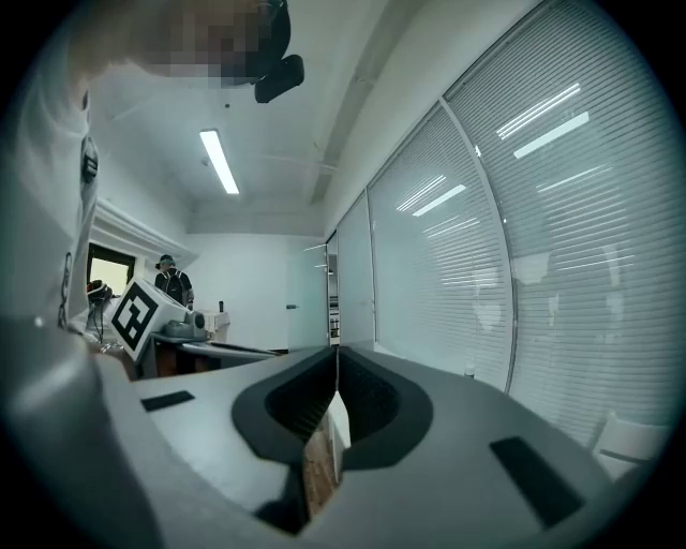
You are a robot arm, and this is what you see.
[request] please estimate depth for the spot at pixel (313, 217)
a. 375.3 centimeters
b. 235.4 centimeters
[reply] a
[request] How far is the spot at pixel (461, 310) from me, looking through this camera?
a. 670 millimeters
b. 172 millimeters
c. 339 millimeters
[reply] a
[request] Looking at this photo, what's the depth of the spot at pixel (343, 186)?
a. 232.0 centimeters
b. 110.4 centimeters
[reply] a
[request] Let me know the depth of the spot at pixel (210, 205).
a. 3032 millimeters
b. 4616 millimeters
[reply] a
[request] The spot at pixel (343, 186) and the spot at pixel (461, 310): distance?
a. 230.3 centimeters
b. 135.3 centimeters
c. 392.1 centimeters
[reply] a
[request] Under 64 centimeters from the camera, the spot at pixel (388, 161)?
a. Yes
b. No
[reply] b
